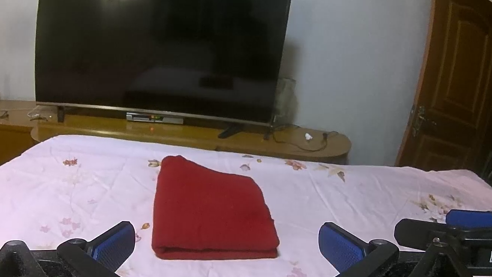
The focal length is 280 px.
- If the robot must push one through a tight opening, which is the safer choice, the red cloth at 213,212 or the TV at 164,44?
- The red cloth
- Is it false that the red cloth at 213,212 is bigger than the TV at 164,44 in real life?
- Yes
